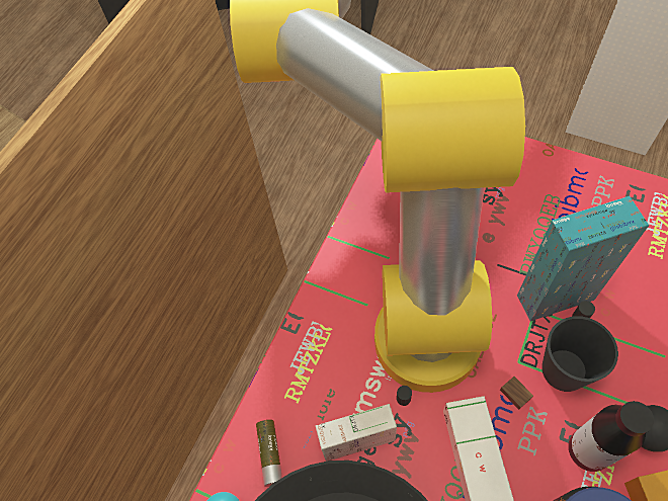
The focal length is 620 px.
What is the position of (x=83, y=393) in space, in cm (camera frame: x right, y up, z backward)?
(-39.8, -22.7, -99.4)

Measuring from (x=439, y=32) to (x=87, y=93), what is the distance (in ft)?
5.411

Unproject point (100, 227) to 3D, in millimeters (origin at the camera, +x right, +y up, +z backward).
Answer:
(-331, 33, -894)

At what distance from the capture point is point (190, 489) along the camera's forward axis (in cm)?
147.6

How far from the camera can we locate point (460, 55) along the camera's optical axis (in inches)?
83.44

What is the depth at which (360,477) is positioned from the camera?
664 millimetres

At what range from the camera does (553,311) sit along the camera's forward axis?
763 mm

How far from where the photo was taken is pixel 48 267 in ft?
2.688

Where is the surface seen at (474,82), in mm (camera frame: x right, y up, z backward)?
(109, 130, -483)

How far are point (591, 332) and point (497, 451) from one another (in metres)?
0.174

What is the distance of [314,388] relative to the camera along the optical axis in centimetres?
74.5

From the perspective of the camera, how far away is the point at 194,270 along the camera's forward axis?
121.5 centimetres

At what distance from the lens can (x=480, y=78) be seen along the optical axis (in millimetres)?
485

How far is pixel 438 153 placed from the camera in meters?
0.481

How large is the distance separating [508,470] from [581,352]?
165 millimetres
